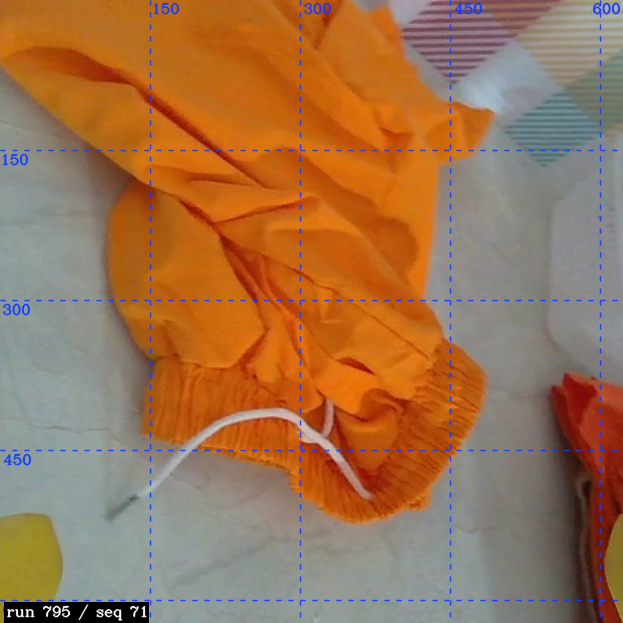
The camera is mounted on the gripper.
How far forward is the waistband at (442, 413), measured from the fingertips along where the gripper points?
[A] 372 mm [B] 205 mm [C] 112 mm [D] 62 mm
B
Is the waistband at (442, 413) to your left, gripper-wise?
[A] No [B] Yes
A
